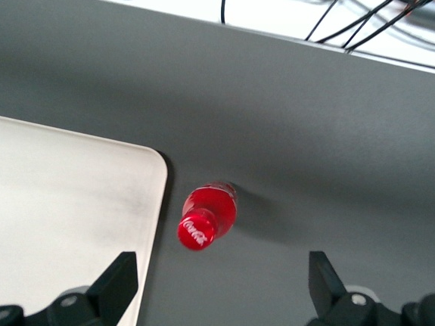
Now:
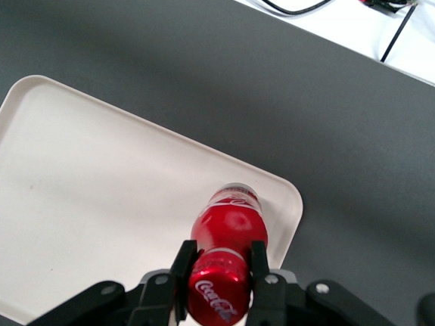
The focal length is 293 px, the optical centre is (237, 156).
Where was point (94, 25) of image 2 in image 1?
out of view
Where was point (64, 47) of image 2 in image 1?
out of view
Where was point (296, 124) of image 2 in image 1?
[150, 95]
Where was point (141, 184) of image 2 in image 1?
[25, 176]
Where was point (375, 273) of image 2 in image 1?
[243, 211]
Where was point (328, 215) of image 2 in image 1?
[192, 170]
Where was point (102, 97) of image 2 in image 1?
out of view
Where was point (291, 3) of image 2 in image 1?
out of view
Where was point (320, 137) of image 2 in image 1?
[173, 103]
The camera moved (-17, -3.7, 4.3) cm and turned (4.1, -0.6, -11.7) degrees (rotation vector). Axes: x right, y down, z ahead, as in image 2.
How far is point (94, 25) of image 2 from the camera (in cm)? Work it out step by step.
Same point in image 1: out of view, so can't triangulate
Estimated depth ≈ 36.5 cm
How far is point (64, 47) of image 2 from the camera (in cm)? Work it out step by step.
Same point in image 1: out of view, so can't triangulate
Estimated depth ≈ 36.3 cm
